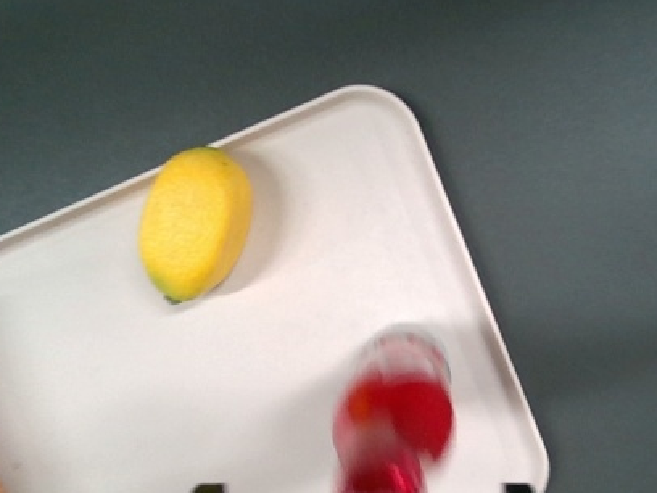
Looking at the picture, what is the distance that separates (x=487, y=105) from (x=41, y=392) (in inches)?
12.19

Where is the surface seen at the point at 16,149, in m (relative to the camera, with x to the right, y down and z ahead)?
(-0.179, -0.056, 0.384)

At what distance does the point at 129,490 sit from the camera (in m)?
0.376

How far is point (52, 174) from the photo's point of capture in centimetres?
38.1

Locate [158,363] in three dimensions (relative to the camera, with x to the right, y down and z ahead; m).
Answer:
(-0.099, 0.069, 0.373)

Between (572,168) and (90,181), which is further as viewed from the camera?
(90,181)

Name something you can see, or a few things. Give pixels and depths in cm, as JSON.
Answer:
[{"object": "tray", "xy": [84, 422], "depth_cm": 37.9}, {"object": "bottle", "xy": [388, 453], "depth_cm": 21.8}]

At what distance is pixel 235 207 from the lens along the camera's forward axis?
12.85 inches

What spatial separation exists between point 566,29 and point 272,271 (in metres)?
0.210

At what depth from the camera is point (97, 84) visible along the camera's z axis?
0.377 m

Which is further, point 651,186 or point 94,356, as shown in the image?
point 94,356

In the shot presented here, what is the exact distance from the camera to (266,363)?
0.363 m

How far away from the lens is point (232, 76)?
364 mm

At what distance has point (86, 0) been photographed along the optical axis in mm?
378

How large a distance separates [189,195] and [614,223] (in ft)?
0.747

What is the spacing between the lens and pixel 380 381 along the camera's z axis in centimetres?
28.2

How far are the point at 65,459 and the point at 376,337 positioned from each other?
202 millimetres

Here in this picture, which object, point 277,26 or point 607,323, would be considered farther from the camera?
point 277,26
